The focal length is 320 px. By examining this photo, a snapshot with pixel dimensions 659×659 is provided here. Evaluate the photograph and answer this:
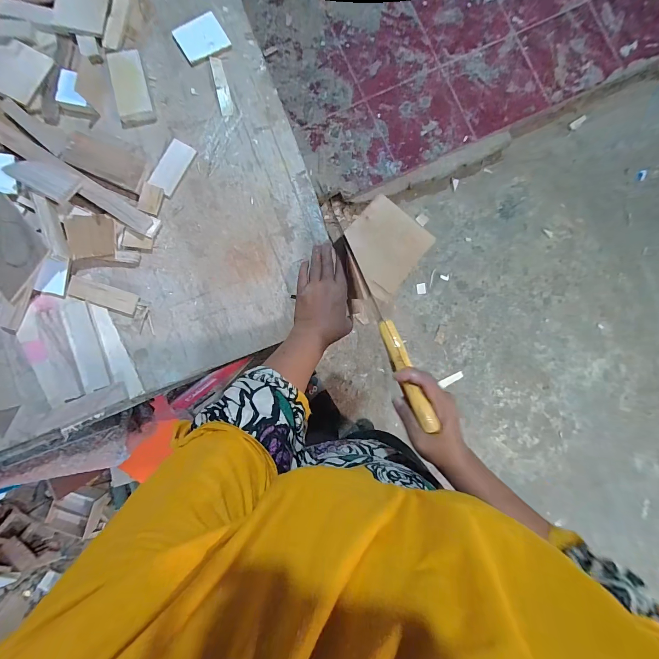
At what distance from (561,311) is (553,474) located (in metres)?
0.626

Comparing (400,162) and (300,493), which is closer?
(300,493)

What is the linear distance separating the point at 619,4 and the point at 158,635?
6.402 feet

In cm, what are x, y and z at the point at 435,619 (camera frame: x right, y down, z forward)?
(5.6, 15.5, 16.7)

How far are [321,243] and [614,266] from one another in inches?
52.08

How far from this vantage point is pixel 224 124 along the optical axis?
52.0 centimetres

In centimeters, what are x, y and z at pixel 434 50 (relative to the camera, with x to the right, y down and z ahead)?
(36.4, -96.7, 112.0)

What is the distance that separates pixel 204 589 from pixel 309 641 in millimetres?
57

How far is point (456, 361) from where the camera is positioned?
1212 mm

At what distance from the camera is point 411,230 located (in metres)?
0.516

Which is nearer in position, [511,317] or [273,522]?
[273,522]

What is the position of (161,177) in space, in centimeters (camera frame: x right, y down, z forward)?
(-26.6, -24.0, 50.3)

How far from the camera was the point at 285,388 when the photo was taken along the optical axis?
1.217 ft

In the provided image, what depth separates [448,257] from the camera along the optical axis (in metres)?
1.237

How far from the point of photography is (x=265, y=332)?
1.673 feet

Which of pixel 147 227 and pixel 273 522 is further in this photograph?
pixel 147 227

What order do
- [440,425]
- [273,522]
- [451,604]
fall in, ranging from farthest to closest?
[440,425] > [273,522] > [451,604]

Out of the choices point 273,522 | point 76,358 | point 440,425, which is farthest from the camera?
point 76,358

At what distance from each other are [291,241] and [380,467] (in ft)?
1.192

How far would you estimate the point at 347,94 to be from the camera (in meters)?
1.121

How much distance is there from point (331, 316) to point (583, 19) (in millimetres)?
1551

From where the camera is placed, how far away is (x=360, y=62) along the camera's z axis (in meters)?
1.122

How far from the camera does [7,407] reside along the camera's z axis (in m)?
0.464
